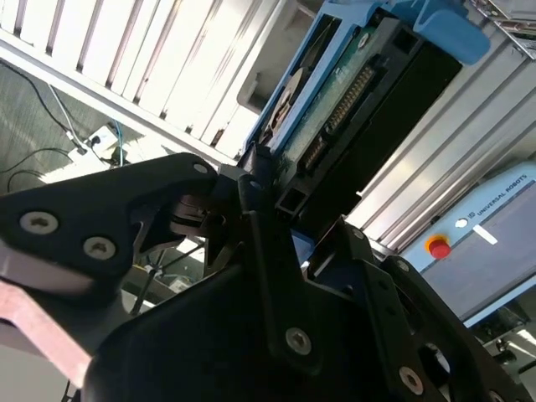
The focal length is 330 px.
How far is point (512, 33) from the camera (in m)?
0.38
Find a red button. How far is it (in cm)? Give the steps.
Pixel: (440, 249)
Edges: (430, 253), (448, 244)
Span in the image = √((448 − 430)² + (253 − 244)²) = 20 px
True span ≈ 2.9 cm
Distance from the camera = focal length × true span / span in the image = 330 × 2.9 / 20 = 47.9 cm
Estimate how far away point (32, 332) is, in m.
0.06
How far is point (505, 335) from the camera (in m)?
1.83
